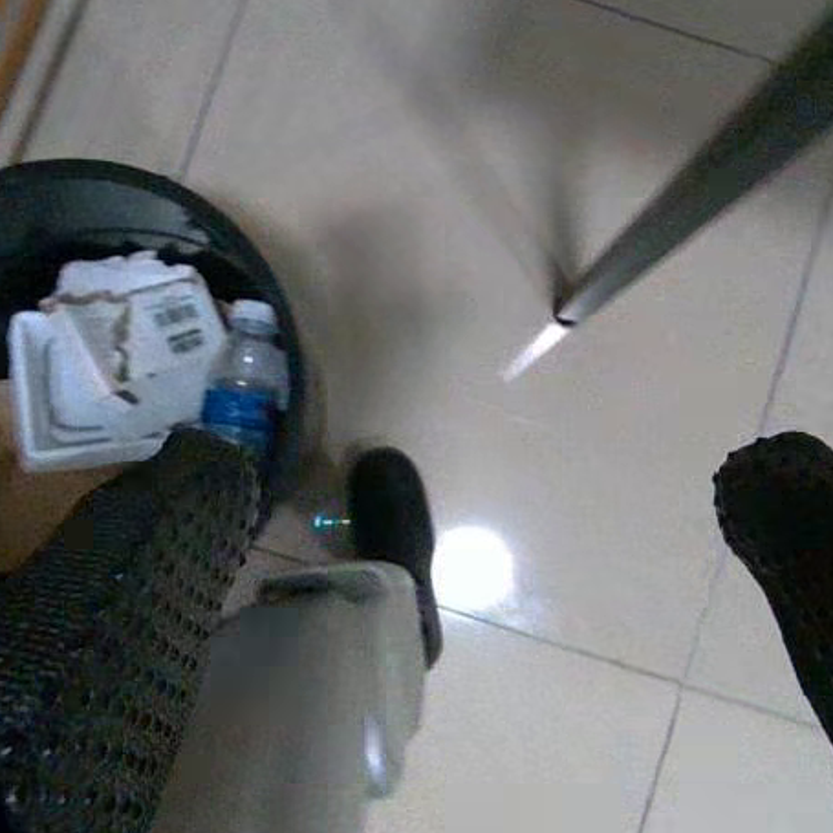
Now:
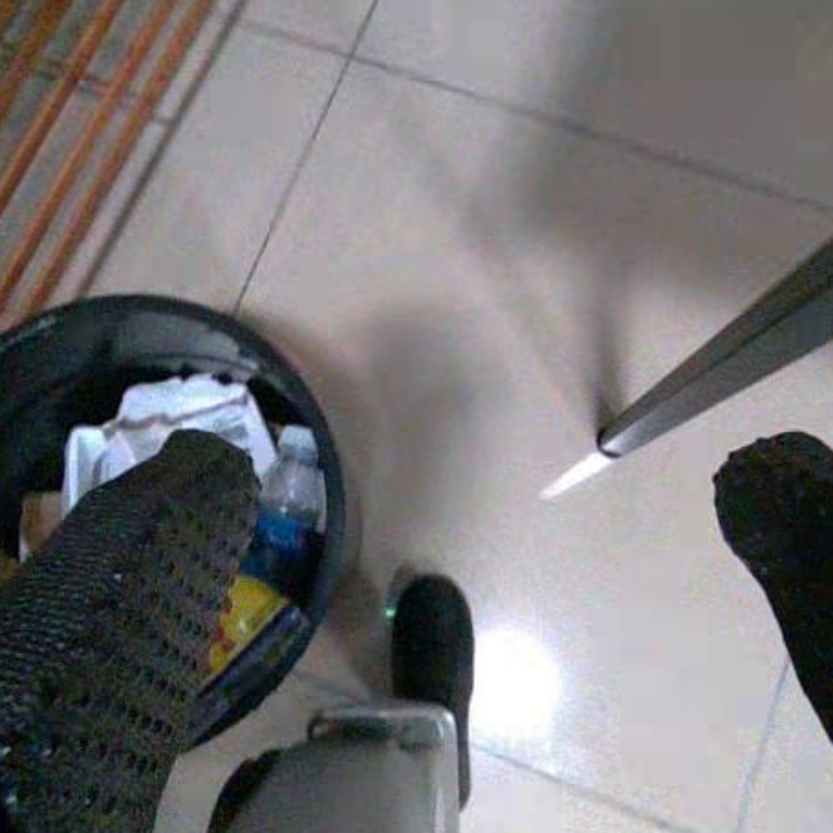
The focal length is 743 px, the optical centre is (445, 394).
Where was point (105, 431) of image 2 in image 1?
[47, 308]
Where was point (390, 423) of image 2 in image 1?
[344, 299]
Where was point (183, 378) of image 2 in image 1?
[126, 255]
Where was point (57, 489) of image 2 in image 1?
[5, 377]
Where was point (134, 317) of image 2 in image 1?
[70, 187]
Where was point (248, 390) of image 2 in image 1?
[196, 270]
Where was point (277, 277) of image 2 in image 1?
[217, 150]
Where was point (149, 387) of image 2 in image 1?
[89, 264]
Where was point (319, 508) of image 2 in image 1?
[278, 384]
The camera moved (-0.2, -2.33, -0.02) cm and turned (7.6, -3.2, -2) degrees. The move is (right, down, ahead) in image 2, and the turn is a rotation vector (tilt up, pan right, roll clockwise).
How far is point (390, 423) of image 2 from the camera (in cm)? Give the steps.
Match in image 1: (344, 299)
Lens distortion: small
Corrected for the turn = (344, 299) rotated by (-7.6, 3.2, 2) degrees = (388, 396)
Parallax in y = 396 - 423 = -27 px
Pixels from centre = 396 - 394 = 2 px
Depth = (focal length × move down - pixels from centre × move ahead) / parallax = (743 × (-2.33) - 2 × (-0.02)) / (-27) = (-1731.19 - (-0.04)) / (-27) = -1731.15 / (-27) = 64.1 cm
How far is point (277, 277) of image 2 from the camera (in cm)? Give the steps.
Match in image 1: (217, 150)
Lens distortion: small
Corrected for the turn = (217, 150) rotated by (-7.6, 3.2, 2) degrees = (275, 251)
Parallax in y = 251 - 277 = -26 px
Pixels from centre = 251 - 394 = -143 px
Depth = (focal length × move down - pixels from centre × move ahead) / parallax = (743 × (-2.33) - (-143) × (-0.02)) / (-26) = (-1731.19 - 2.86) / (-26) = -1734.05 / (-26) = 66.7 cm
